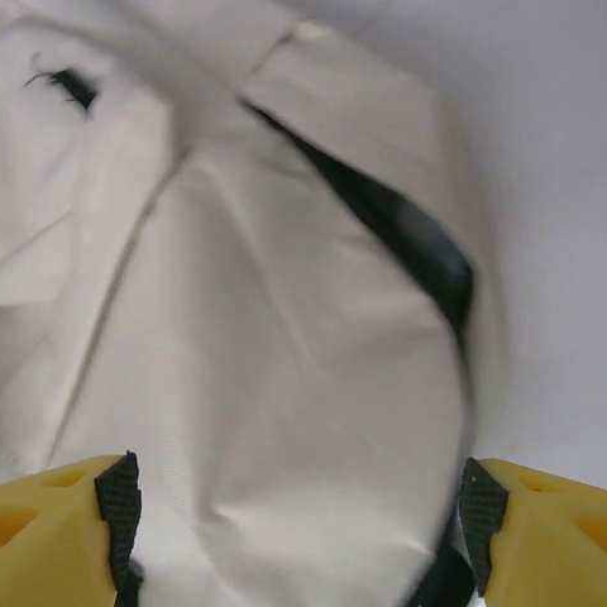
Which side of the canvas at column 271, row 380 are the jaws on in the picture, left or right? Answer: right
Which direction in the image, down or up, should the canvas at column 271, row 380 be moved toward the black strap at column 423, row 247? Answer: up
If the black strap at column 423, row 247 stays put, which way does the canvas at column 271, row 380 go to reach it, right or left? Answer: right
